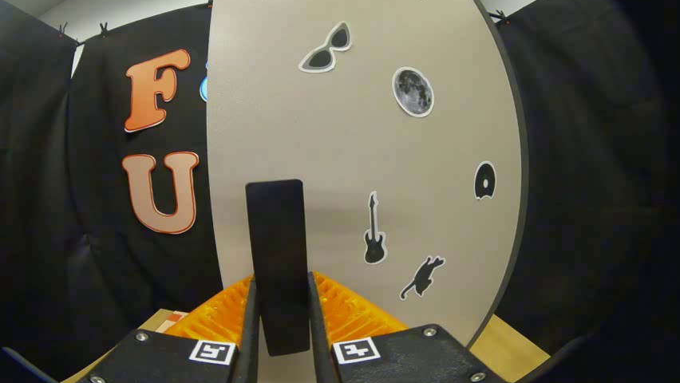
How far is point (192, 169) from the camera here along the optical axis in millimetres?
673

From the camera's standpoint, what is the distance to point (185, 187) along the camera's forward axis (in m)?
0.681

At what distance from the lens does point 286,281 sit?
0.150 m

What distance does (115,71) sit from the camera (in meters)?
0.600

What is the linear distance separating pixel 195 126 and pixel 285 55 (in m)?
0.628

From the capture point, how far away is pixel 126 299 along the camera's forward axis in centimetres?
69.0

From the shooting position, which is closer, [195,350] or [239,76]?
[195,350]

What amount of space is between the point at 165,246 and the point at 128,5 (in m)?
1.279

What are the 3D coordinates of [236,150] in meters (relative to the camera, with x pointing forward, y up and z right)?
(0.160, 0.031, -0.067)

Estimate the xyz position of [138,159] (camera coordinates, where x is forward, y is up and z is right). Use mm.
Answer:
(657, 106, -644)

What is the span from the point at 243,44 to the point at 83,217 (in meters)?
1.009

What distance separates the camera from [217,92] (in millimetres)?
150

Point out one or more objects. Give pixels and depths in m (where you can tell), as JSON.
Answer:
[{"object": "shoe cabinet door", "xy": [329, 147]}, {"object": "black upright handle", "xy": [276, 250], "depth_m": 0.147}]

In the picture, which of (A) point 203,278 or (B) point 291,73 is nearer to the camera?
(B) point 291,73

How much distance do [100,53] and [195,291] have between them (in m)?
1.168

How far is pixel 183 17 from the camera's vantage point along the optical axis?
2.014 ft

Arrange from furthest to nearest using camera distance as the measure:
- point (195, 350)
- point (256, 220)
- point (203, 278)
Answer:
1. point (203, 278)
2. point (256, 220)
3. point (195, 350)

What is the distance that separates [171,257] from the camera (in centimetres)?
72.2
